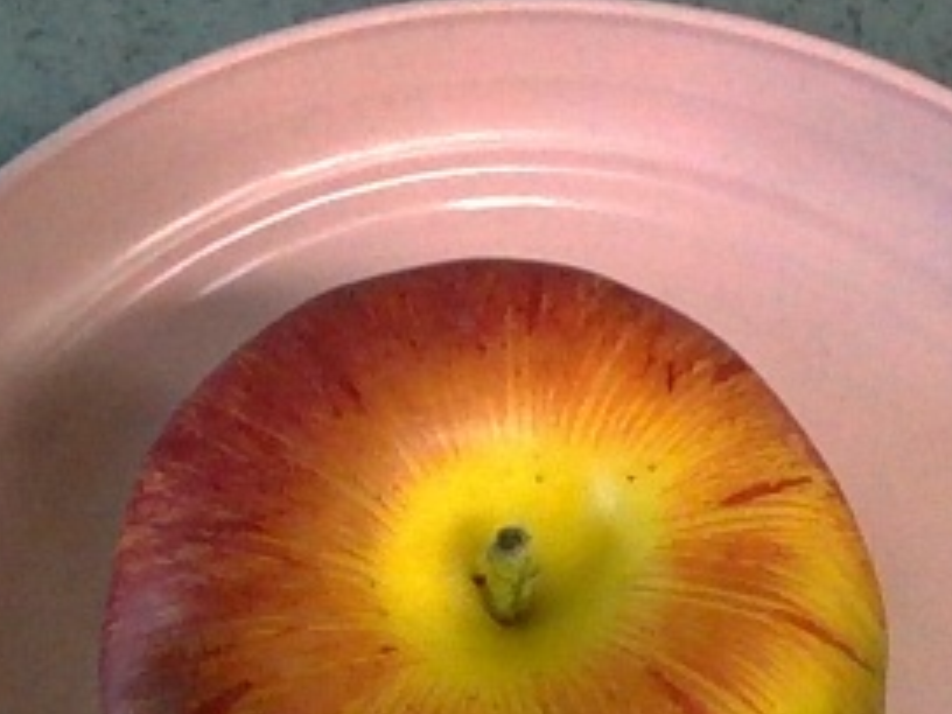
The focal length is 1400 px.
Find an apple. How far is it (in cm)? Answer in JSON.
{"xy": [498, 649], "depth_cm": 10.7}
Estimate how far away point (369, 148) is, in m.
0.198
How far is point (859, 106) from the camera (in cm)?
19.0
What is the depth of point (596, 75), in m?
0.200
